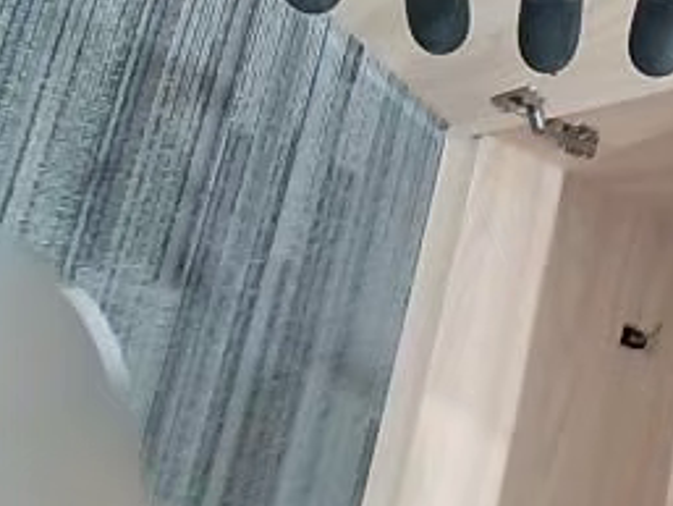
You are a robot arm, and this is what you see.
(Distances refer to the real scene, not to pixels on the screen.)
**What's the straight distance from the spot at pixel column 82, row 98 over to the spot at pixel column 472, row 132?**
Just about 31.3 centimetres.

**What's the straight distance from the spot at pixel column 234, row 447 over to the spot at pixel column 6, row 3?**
Just about 36.8 centimetres.

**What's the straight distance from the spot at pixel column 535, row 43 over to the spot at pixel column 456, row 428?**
Just about 57.0 centimetres.

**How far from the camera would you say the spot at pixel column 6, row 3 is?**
The camera is 63.3 centimetres from the spot at pixel column 6, row 3.

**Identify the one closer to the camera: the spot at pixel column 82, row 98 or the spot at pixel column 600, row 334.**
The spot at pixel column 82, row 98 is in front.

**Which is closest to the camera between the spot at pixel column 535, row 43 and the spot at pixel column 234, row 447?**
That would be the spot at pixel column 535, row 43.

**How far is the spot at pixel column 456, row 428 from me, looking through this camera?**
It's 70.6 centimetres away.

